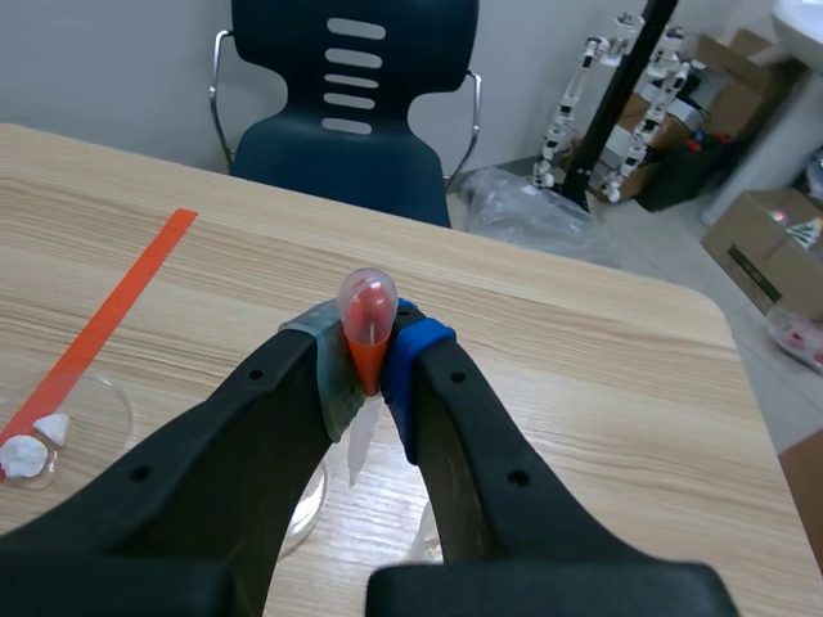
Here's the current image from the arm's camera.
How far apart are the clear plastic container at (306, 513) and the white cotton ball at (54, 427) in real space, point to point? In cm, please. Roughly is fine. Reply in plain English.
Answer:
About 16 cm.
